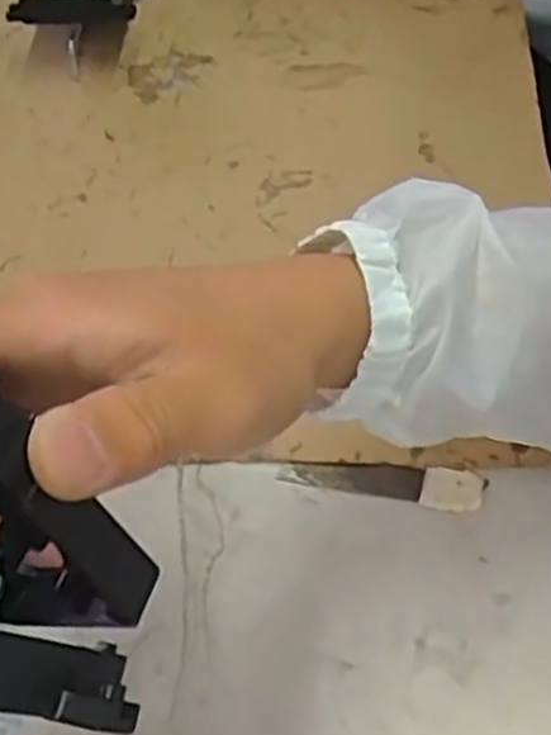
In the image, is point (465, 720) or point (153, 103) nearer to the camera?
point (465, 720)

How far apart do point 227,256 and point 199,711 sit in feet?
0.80

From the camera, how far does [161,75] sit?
1.949 ft

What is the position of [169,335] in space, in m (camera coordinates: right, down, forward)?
(-0.029, -0.009, 0.237)

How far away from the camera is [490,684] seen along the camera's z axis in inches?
15.36

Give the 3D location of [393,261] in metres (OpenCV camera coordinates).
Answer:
(0.040, -0.036, 0.292)

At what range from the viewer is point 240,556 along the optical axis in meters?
0.43

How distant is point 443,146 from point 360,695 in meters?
0.33

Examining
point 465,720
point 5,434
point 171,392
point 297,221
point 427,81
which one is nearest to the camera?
point 5,434

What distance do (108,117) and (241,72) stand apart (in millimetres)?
96

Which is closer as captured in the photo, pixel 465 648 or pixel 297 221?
pixel 465 648

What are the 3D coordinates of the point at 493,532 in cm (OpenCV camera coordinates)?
(10.5, 7.9, 42.2)

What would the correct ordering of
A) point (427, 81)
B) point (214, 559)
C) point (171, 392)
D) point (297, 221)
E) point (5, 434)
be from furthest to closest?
point (427, 81), point (297, 221), point (214, 559), point (171, 392), point (5, 434)

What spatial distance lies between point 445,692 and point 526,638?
0.04 metres

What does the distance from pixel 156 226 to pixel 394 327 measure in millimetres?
272

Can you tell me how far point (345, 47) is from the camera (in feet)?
1.93

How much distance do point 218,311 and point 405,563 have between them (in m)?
0.21

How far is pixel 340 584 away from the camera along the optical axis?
0.42 m

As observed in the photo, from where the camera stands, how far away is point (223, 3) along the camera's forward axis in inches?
24.82

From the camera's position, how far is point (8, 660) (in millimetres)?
190

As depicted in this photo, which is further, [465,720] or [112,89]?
[112,89]

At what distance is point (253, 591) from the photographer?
41.7cm

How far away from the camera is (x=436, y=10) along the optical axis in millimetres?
607
